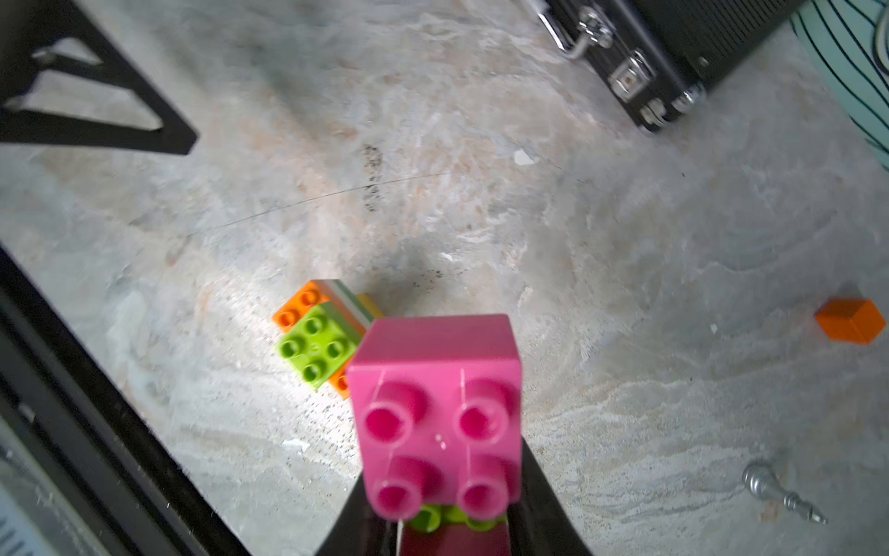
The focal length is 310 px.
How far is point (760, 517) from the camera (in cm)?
31.8
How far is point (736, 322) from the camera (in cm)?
31.9
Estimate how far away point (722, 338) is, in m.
0.317
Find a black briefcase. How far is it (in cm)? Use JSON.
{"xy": [673, 58], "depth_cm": 24.8}
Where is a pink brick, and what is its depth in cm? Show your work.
Location: (435, 409)
Endpoints: (355, 418), (521, 417)
Size in pixels = √((521 − 355)² + (418 − 417)²) = 166 px
Real size ≈ 3.1 cm
Distance from the camera = focal length × real size / size in pixels = 310 × 3.1 / 166 = 5.8 cm
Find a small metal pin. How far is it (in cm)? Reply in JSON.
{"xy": [775, 488], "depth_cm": 30.9}
